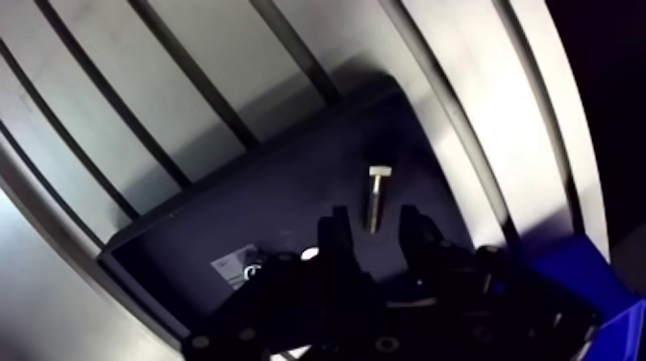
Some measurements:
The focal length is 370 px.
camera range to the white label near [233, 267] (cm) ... 23.0
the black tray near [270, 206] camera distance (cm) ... 20.6
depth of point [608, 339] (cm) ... 20.1
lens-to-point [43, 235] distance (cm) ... 22.7
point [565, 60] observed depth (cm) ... 15.7
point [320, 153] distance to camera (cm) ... 18.9
